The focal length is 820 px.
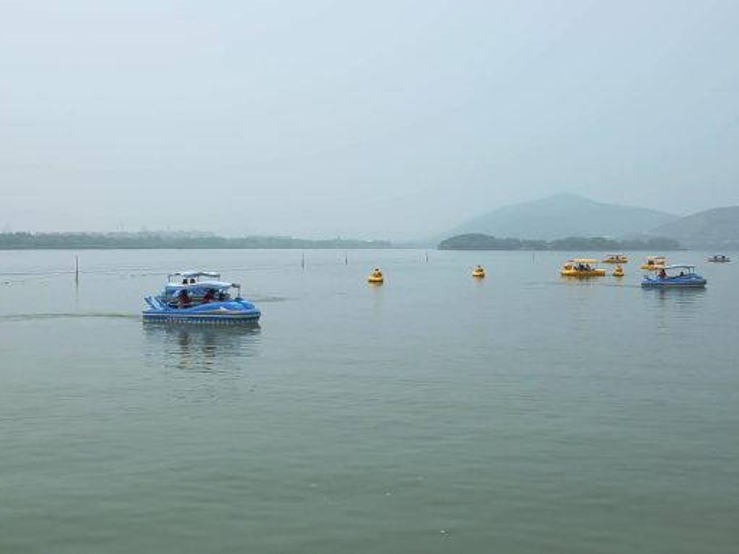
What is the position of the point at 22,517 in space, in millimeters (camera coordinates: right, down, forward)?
(-7525, 5214, 17791)

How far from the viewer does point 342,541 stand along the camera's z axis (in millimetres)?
16607

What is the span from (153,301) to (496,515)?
49.4 metres

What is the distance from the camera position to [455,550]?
16161 millimetres

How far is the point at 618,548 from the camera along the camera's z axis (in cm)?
1628

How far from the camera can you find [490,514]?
18.1 m

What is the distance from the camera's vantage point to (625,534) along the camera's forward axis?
55.8 ft

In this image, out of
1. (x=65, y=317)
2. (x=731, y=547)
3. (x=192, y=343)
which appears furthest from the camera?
(x=65, y=317)

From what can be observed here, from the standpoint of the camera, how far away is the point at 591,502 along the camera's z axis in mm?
18951

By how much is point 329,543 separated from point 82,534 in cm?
505

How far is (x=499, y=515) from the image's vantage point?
18070 mm

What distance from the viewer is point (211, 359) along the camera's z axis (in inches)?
1746

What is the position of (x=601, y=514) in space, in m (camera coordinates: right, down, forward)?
(5.12, 5.26, 18.19)

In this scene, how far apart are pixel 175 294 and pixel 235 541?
47781 mm

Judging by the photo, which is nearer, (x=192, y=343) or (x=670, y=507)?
(x=670, y=507)

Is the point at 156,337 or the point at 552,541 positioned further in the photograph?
the point at 156,337

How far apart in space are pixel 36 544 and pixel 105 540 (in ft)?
4.37

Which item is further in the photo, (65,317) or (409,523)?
(65,317)

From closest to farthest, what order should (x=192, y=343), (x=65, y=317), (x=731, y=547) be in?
(x=731, y=547), (x=192, y=343), (x=65, y=317)

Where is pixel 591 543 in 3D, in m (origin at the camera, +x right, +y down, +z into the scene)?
(4.45, 5.36, 16.53)

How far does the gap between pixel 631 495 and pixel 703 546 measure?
3088mm

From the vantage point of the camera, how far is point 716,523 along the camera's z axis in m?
17.7

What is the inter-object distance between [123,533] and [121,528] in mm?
239
